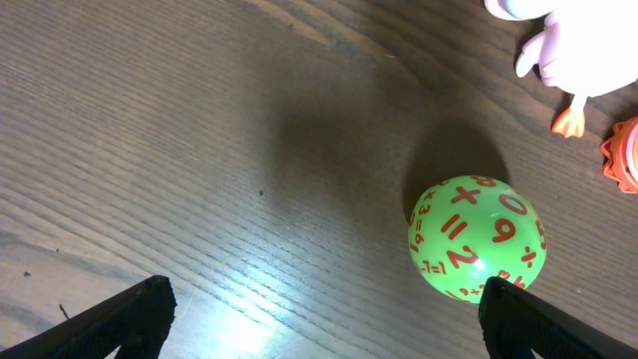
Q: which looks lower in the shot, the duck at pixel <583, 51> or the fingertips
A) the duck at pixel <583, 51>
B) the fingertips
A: B
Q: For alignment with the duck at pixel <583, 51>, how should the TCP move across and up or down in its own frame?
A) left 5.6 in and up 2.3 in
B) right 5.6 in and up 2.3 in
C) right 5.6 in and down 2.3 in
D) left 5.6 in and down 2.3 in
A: B
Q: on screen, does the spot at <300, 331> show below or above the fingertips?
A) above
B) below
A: B
